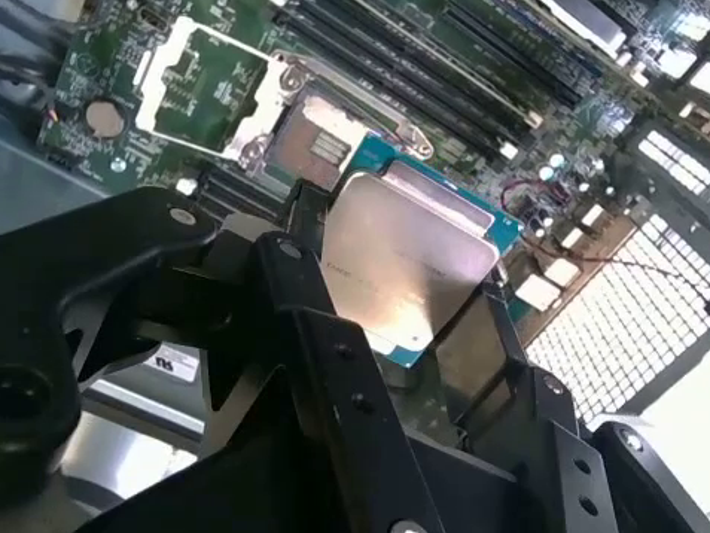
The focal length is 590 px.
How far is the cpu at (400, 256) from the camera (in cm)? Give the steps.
Real size ≈ 4.0 cm
Edges: (329, 212), (468, 299)
Size in the image = √((468 − 329)² + (299 − 212)²) = 164 px
Distance = focal length × real size ÷ size in the image = 590 × 4.0 ÷ 164 = 14.4 cm
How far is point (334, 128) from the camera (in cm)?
32.9
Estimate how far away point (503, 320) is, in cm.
13.8
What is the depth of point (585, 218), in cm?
34.6
